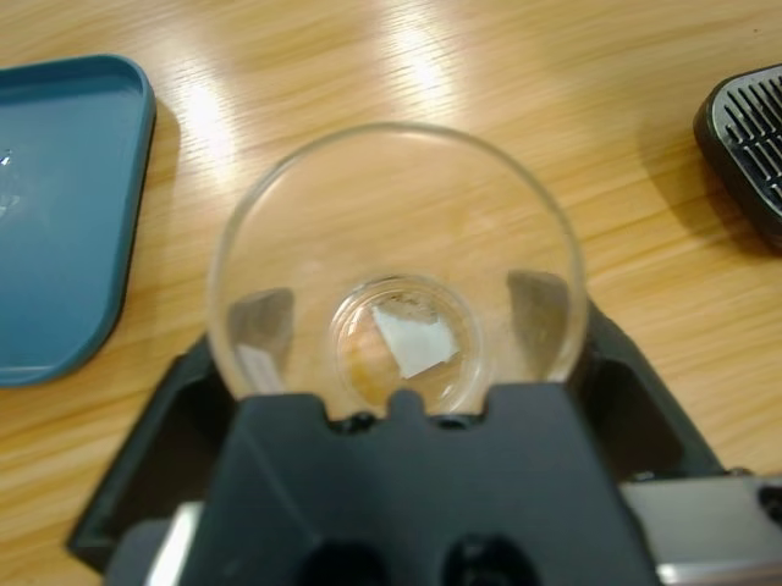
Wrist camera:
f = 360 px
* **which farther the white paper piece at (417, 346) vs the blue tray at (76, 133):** blue tray
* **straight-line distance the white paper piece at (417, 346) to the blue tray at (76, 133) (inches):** 8.2
